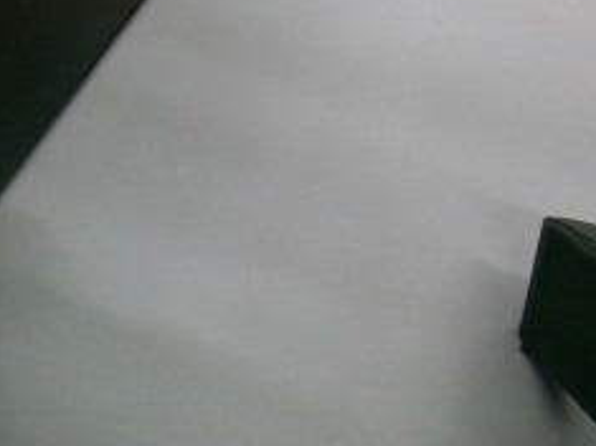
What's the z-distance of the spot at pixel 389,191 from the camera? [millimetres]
134 millimetres
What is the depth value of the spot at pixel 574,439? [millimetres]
105 millimetres
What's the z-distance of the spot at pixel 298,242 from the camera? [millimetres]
126 millimetres
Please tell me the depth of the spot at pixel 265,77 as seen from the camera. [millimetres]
144 millimetres
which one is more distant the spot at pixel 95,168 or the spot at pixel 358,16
the spot at pixel 358,16
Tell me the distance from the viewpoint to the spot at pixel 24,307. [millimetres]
109 millimetres
